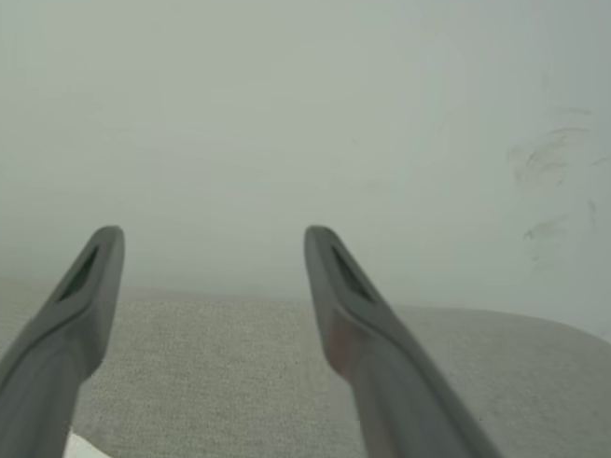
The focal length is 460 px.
straight-line distance the point at (319, 155) to the point at (90, 173) (centimeters)	29
the pale wall at pixel (212, 52) z-depth (centimeters)	50
